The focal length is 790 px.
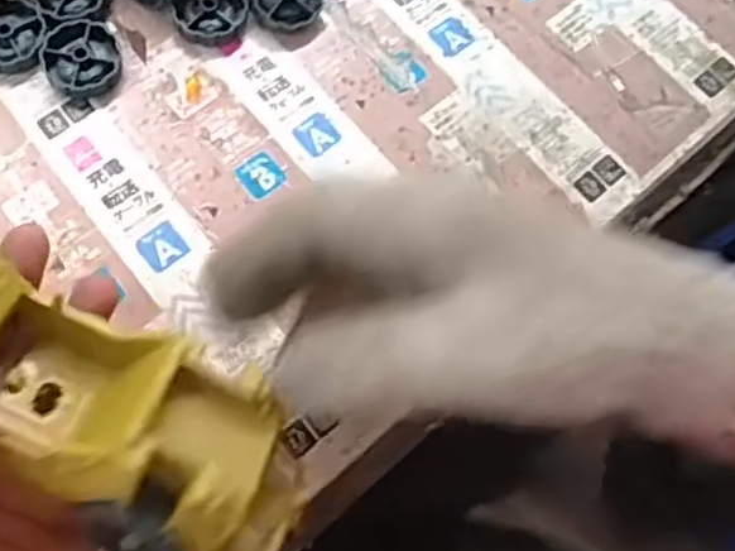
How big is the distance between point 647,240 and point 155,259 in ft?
0.689

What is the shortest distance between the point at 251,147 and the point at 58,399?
0.166m

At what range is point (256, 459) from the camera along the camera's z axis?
249 millimetres

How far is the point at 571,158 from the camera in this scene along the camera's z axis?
0.413m

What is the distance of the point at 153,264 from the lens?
0.361 metres

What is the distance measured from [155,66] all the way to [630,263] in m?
0.251

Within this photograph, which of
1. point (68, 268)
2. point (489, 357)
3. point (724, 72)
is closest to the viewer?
point (489, 357)

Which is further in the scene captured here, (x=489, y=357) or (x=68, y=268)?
(x=68, y=268)

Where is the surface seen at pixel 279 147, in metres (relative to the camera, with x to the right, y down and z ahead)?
(-0.045, -0.065, 0.387)

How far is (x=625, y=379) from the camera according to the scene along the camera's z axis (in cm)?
24.7

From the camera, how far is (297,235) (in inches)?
10.46

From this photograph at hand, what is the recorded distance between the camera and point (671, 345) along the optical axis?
0.251 metres

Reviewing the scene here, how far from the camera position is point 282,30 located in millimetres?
395

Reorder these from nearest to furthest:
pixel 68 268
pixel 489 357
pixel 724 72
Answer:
pixel 489 357 → pixel 68 268 → pixel 724 72

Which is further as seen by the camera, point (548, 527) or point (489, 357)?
point (548, 527)

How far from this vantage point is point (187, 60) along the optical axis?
39.0cm

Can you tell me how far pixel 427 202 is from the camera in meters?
0.256

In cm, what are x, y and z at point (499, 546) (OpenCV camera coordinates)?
(6.4, 13.5, 43.8)

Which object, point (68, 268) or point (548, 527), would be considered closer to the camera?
point (68, 268)

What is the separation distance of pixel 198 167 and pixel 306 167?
0.053 meters

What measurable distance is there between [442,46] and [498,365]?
0.231m

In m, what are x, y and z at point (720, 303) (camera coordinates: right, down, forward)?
(0.107, 0.007, 0.263)

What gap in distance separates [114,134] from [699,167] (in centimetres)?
30.8
